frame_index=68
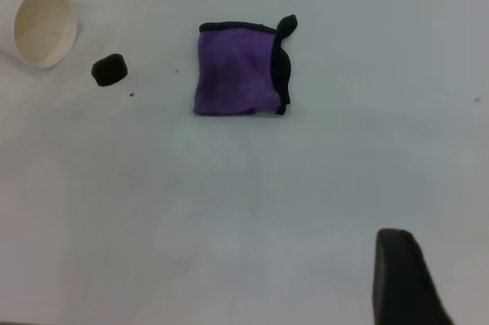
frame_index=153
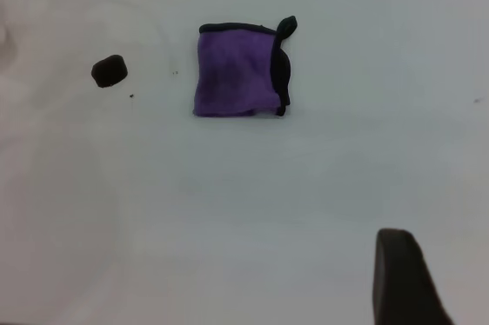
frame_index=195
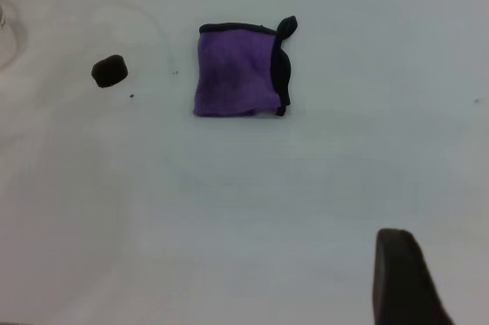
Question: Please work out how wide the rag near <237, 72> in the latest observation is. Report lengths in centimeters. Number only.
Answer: 10

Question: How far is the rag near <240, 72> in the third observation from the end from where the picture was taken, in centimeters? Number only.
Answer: 58

